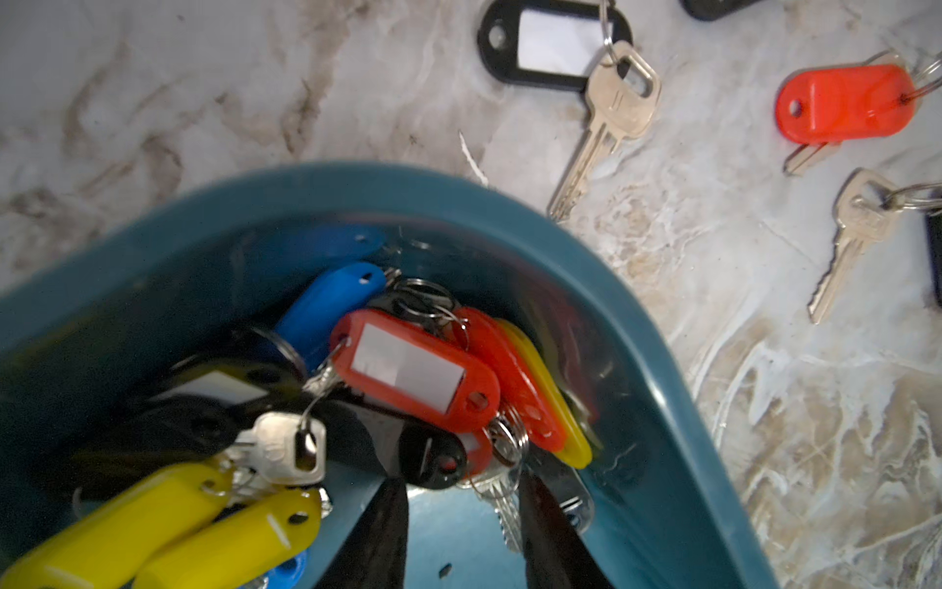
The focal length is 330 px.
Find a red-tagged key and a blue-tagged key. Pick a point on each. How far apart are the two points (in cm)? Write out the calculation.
Red-tagged key: pixel (453, 397), depth ≈ 8.9 cm
Blue-tagged key: pixel (345, 287), depth ≈ 8.6 cm
Difference in the image plane ≈ 3.9 cm
Depth difference = 8.9 − 8.6 = 0.3 cm
Total distance = √(difference in the image plane² + depth difference²) = √(3.9² + 0.3²) = 3.9 cm
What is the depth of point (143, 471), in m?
0.09
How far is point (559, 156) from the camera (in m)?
0.10
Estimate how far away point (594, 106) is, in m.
0.10
